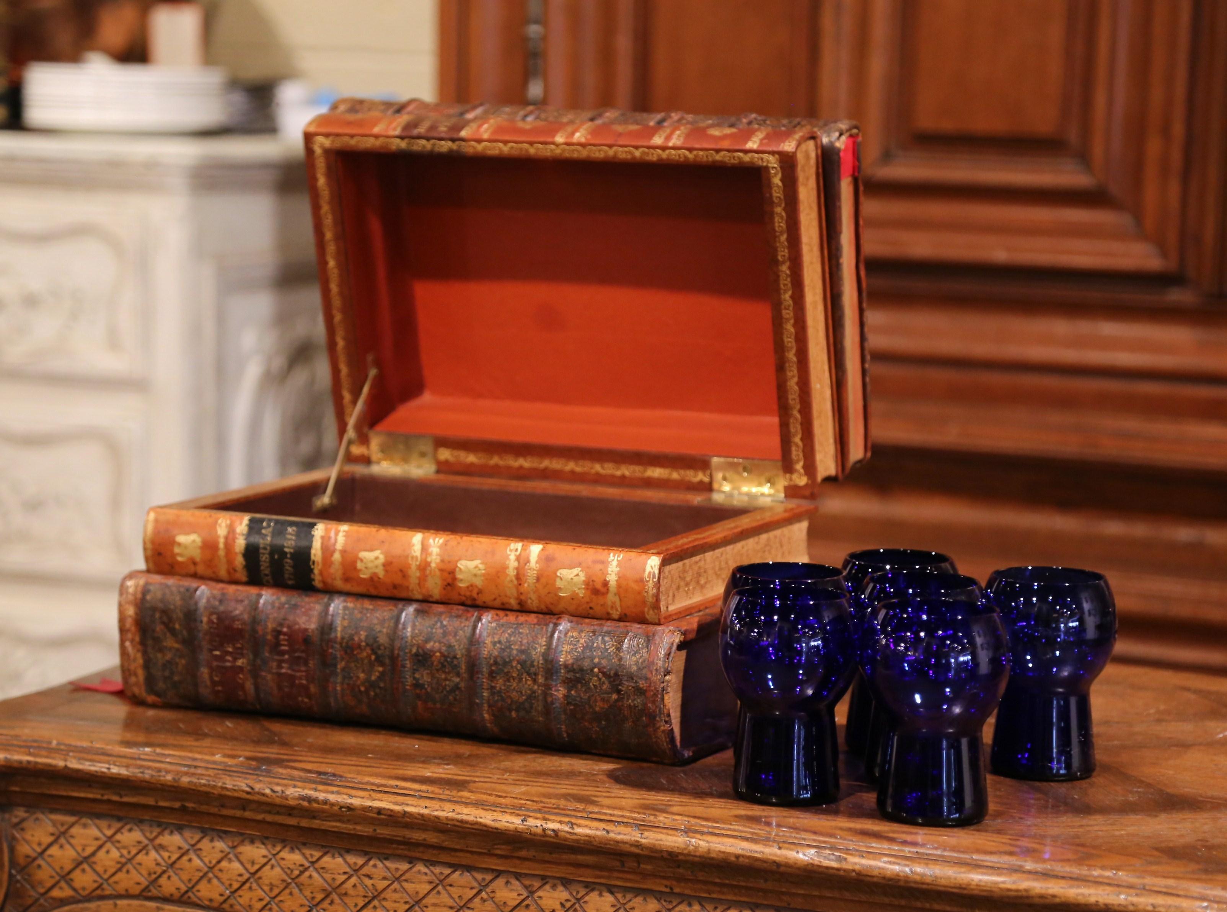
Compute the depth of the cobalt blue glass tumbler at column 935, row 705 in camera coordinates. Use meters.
1.48 m
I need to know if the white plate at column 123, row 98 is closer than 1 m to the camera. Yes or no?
No
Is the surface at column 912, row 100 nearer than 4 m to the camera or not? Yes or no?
Yes
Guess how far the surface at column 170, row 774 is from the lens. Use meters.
1.59 m
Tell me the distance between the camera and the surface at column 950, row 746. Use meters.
1.50 m
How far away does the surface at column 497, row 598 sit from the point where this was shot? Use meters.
1.62 m
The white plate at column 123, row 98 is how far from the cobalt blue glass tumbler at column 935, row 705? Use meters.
1.25 m
